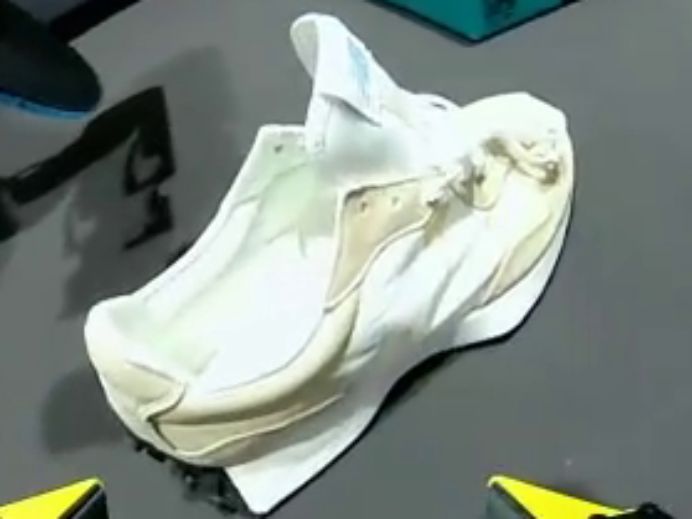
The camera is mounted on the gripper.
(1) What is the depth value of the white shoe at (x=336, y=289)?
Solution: 19.3cm
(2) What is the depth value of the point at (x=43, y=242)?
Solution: 42.1cm
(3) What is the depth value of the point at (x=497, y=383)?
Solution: 25.1cm
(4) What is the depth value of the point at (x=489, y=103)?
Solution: 29.7cm
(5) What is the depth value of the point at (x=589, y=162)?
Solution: 33.1cm
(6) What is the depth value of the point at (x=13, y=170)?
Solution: 53.4cm
